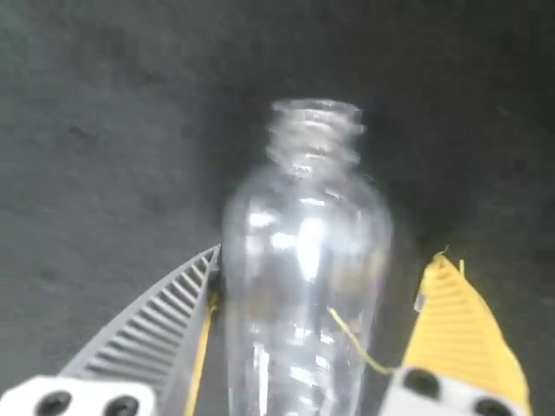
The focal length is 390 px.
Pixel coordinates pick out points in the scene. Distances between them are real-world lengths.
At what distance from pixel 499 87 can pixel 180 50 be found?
0.314 feet

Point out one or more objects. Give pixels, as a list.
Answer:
- uncapped bottle [303,261]

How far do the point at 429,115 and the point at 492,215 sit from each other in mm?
40

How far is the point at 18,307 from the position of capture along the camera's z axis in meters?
0.16

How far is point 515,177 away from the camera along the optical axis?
125 mm

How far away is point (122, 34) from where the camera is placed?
12.0 centimetres

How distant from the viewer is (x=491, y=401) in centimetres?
7.0

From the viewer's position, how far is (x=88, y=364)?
0.273ft

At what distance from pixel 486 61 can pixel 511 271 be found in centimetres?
7.1

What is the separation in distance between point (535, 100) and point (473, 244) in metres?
0.05

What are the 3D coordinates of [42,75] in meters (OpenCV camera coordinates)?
(-0.073, -0.041, 0.128)

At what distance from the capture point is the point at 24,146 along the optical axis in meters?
0.14

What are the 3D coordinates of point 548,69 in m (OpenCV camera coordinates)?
(0.080, -0.038, 0.112)

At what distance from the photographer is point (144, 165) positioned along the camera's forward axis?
135mm

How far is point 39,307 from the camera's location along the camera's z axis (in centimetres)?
16.1
